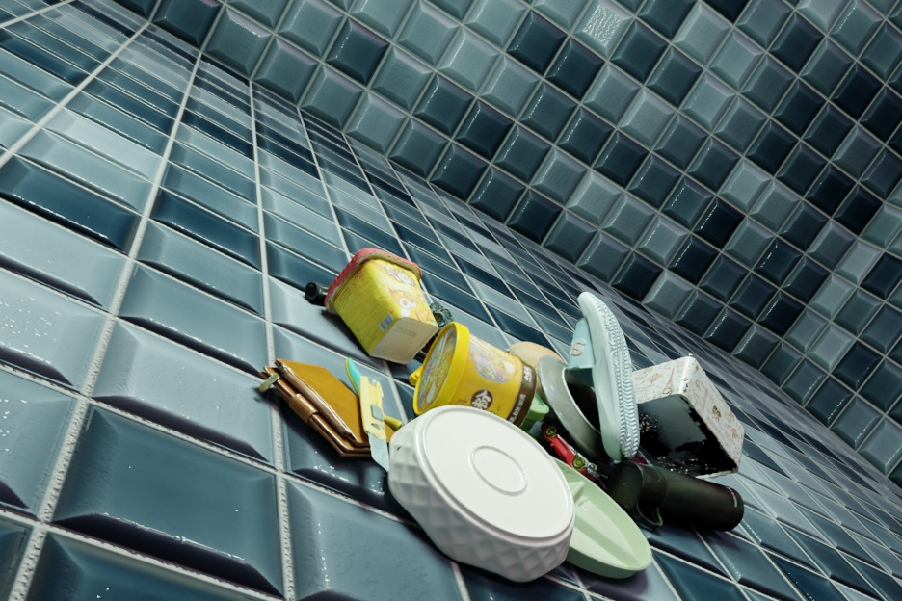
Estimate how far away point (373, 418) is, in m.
0.860
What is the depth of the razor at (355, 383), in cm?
97.4
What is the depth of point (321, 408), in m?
0.858
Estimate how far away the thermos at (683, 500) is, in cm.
122.9
